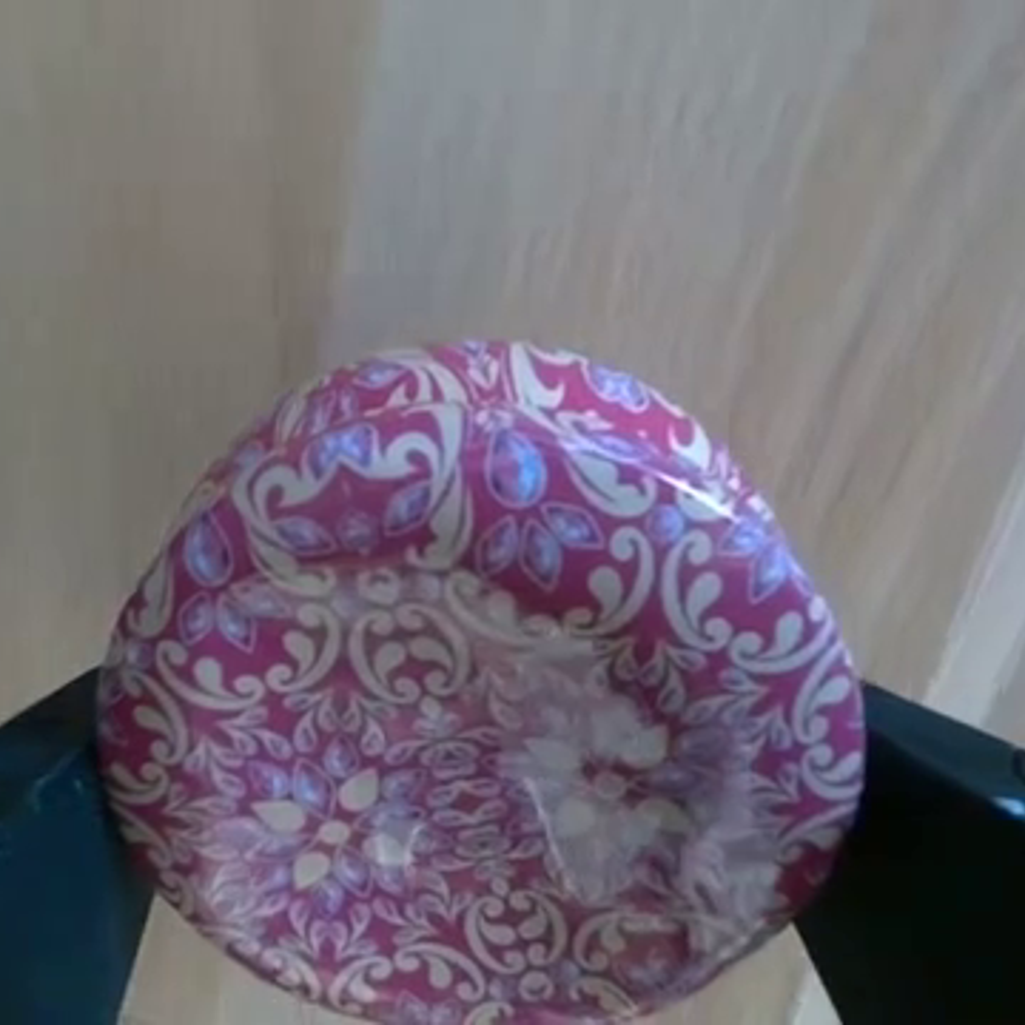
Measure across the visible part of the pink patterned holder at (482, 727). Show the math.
Real size ≈ 6.3 cm
Edge pixels: (229, 458), (732, 962)
Apparent size = √((732 - 229)² + (962 - 458)²) = 712 px
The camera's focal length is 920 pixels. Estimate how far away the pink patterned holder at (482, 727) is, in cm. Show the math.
Depth = focal length × real size / apparent size = 920 × 6.3 / 712 = 8.1 cm
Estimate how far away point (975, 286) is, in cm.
14.6
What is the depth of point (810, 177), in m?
0.121
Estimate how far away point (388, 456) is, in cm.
7.0
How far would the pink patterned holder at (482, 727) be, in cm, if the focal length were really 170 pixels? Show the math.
Depth = focal length × real size / apparent size = 170 × 6.3 / 712 = 1.5 cm
